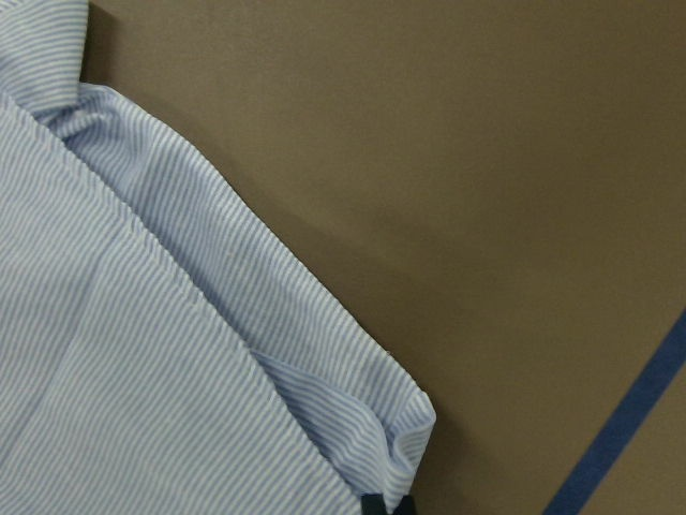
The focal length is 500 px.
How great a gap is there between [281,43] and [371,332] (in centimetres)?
11.6

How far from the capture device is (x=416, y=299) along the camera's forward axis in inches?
7.23

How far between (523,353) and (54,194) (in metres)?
0.186

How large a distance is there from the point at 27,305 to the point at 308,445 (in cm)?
11.9

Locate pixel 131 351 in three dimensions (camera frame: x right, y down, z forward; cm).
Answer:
(-7.7, 3.4, 17.9)

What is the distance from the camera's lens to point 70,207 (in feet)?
0.620

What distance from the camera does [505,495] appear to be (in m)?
0.178

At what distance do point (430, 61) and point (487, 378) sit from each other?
0.388 feet

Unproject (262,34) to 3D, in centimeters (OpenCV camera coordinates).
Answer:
(-3.2, -8.6, 19.4)

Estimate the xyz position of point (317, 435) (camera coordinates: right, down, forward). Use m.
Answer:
(-0.009, 0.062, 0.171)

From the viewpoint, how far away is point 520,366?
0.178m

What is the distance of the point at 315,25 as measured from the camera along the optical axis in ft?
0.626

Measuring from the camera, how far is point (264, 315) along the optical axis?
7.23 inches

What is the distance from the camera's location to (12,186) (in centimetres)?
19.5

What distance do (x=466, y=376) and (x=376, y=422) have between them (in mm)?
41

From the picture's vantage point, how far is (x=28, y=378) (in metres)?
0.188

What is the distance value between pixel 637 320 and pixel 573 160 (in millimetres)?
60

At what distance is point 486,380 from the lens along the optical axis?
7.07 inches
